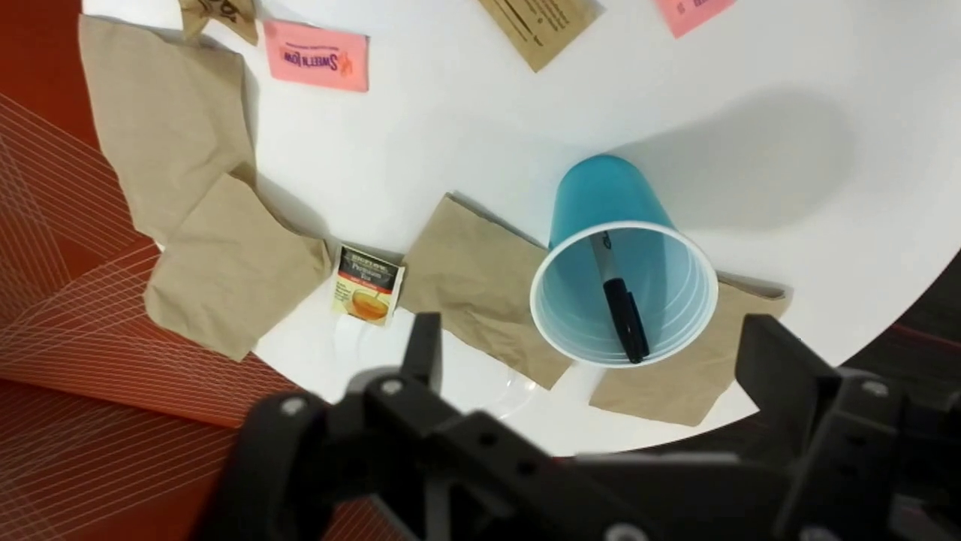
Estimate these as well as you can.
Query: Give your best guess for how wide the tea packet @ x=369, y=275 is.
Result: 4.9 cm
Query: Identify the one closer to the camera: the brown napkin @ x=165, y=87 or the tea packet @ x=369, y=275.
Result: The brown napkin
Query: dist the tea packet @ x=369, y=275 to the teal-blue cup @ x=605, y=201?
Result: 20.4 cm
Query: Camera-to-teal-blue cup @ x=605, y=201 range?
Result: 29.8 cm
